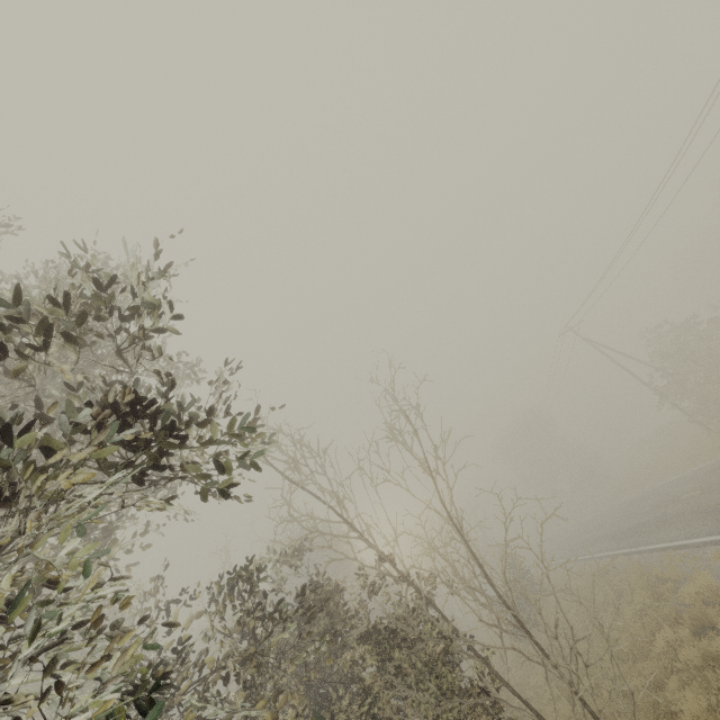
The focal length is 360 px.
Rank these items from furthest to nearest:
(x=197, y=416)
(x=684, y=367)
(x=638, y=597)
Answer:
(x=684, y=367) > (x=638, y=597) > (x=197, y=416)

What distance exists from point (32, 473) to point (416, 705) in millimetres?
8041

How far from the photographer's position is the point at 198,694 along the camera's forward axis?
533 centimetres

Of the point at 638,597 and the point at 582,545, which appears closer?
the point at 638,597

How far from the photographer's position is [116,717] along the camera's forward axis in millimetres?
1858

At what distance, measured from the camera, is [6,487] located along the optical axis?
2.38 meters

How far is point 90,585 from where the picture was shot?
202 centimetres

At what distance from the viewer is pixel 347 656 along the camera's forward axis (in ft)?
24.8

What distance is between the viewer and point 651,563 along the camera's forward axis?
15.1 metres

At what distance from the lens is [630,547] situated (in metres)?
18.3

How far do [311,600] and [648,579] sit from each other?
12.0 meters

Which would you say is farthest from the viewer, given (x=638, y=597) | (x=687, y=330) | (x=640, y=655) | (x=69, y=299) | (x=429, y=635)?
(x=687, y=330)

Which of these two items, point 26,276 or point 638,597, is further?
point 638,597

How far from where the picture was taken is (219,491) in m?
3.05

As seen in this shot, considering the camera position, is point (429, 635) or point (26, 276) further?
point (429, 635)

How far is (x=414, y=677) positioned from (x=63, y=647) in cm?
632

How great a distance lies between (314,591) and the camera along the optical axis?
6047mm

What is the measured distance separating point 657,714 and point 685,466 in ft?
73.3

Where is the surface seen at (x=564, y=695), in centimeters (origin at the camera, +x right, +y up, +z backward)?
(620, -1020, -1093)

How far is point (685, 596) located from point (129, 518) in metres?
14.6
